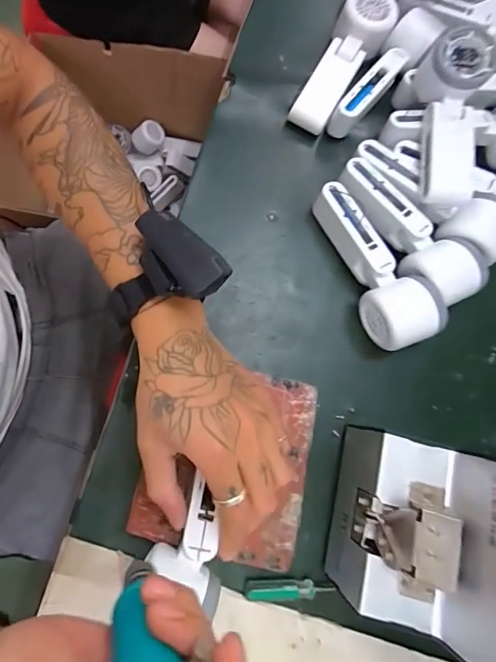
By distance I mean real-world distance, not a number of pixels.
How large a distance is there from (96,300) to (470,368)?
0.428 m

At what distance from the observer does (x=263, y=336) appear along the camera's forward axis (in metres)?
0.418

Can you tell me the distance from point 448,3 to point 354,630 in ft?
2.021

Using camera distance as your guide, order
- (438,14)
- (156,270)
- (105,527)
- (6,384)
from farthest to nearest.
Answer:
(438,14) > (6,384) > (105,527) > (156,270)

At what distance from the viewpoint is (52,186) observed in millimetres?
307

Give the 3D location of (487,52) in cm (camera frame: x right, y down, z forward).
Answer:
(22.0, -25.9, 39.4)

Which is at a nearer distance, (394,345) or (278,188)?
(394,345)

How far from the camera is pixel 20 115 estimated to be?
0.934ft

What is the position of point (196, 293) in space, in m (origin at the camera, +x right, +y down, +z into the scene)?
(-0.036, -0.027, 0.281)

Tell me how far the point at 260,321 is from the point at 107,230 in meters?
0.176

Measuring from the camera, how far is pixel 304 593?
1.252 feet

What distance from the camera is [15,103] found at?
27.9 centimetres

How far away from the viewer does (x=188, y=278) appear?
28.1 centimetres

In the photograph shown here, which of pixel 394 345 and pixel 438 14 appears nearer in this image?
pixel 394 345

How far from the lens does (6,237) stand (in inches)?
20.27

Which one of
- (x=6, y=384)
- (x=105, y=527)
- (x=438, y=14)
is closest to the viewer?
(x=105, y=527)

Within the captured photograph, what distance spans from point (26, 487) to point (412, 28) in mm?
666

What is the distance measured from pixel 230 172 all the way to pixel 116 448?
0.985ft

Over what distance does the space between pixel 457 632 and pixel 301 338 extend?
235 millimetres

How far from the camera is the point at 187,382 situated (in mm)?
289

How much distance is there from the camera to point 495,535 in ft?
0.962

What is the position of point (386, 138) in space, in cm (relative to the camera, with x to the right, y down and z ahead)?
(14.2, -20.1, 43.8)
